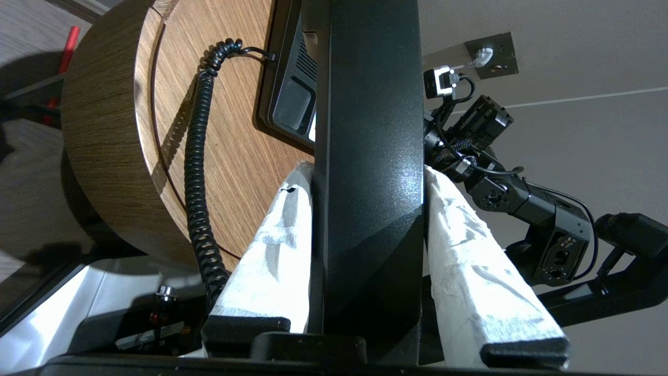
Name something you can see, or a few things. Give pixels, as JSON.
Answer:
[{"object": "phone handset", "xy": [368, 131]}]

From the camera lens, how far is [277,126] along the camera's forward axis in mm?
387

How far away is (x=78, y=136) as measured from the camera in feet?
1.09

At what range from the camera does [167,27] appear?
304 millimetres

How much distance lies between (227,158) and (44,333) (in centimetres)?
41.1

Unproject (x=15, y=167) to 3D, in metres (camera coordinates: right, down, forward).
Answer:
(-0.621, -0.054, 0.634)

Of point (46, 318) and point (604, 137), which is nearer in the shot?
point (46, 318)

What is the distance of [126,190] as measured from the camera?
31.8 cm

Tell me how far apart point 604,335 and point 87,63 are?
39.71 inches

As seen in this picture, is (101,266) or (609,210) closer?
(101,266)

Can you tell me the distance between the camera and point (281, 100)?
0.39 metres

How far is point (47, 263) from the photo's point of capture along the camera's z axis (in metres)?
0.68

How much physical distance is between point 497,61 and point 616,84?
12.67 inches

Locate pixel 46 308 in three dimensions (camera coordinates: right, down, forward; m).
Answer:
(-0.430, 0.165, 0.488)

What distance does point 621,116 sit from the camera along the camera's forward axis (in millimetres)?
848

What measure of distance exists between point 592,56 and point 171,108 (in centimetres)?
84.3

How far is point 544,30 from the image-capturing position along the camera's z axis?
65.6cm

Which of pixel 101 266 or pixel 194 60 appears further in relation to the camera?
pixel 101 266
